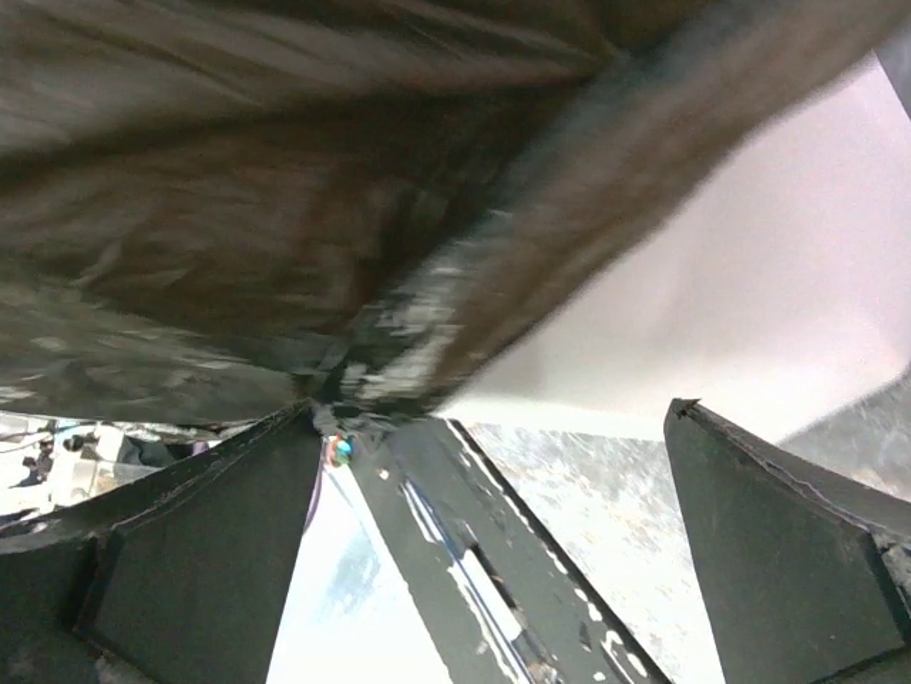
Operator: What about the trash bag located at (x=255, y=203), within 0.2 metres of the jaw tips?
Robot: Yes.
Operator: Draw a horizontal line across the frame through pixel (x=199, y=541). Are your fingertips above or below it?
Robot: Above.
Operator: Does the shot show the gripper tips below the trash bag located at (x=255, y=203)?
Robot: Yes.
